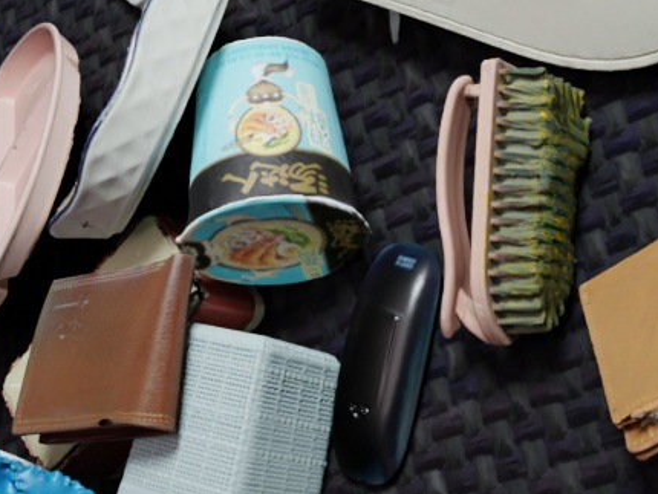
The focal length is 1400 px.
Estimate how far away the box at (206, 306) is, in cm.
87.8
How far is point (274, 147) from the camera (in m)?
0.77
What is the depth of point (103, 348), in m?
0.79
